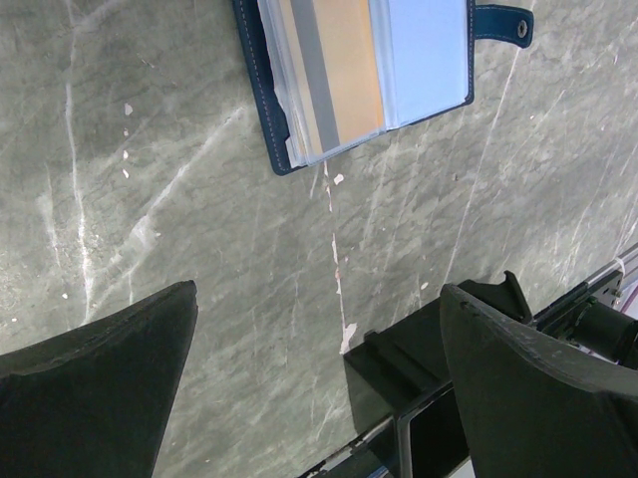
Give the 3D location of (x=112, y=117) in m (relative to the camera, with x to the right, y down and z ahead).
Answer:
(-0.093, -0.055, 0.196)

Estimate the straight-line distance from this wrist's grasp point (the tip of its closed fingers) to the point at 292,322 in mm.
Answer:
157

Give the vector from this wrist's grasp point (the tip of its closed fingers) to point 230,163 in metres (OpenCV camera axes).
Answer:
(-0.046, -0.059, 0.084)

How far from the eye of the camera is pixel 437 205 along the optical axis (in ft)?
1.108

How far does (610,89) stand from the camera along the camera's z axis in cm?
41.7

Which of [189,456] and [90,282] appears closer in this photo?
[90,282]

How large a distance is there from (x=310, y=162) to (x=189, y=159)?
66 mm

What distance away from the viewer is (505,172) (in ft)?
1.217

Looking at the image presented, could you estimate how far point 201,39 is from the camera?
0.204 m

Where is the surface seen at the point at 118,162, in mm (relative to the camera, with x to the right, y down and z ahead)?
(-94, -36, 204)

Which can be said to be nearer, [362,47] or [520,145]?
[362,47]

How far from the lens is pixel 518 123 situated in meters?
0.356

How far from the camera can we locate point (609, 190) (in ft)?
1.633

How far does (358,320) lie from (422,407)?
0.260ft

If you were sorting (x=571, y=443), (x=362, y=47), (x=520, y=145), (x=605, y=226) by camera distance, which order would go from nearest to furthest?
(x=571, y=443)
(x=362, y=47)
(x=520, y=145)
(x=605, y=226)

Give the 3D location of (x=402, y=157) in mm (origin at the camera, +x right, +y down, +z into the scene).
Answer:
(58, -57, 299)

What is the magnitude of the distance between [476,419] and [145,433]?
8.6 centimetres

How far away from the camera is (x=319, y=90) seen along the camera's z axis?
0.233 m

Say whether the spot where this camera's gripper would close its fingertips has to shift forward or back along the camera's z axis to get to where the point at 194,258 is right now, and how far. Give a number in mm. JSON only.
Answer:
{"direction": "forward", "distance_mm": 94}

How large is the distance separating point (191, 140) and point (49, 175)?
64 millimetres

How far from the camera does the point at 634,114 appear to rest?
1.518 ft

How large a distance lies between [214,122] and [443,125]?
17.0 cm

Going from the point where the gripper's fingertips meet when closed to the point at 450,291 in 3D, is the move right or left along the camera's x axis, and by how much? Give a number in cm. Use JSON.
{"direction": "right", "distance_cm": 4.3}

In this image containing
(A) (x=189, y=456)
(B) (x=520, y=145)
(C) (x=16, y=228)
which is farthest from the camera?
(B) (x=520, y=145)

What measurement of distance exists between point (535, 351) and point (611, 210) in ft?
1.792

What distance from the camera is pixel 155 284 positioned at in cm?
23.6

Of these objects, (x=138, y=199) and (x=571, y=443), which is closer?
(x=571, y=443)
